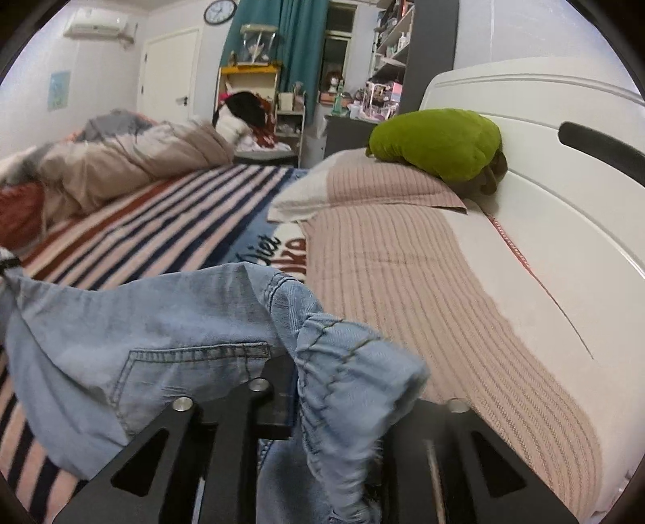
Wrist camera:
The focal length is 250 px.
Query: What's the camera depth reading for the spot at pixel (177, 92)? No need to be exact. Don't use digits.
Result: Two hundred eight centimetres
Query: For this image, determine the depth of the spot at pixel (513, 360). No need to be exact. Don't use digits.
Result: Nineteen centimetres
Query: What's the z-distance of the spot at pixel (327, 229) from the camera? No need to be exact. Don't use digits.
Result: Forty-four centimetres
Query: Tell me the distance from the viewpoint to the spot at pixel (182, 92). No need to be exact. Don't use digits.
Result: Two hundred nine centimetres
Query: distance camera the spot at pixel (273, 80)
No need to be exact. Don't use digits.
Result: One hundred ninety-six centimetres
